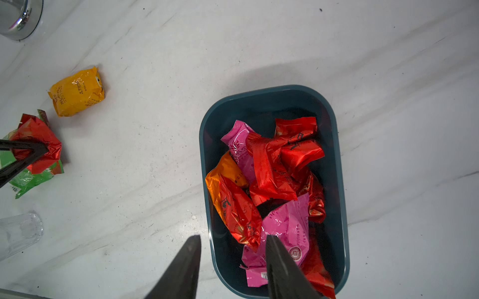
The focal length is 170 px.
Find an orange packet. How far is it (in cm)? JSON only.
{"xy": [78, 91], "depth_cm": 30.3}
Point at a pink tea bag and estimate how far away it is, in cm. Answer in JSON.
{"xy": [285, 223], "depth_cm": 19.0}
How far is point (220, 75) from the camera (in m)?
0.275
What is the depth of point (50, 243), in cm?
36.0
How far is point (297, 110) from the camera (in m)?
0.242
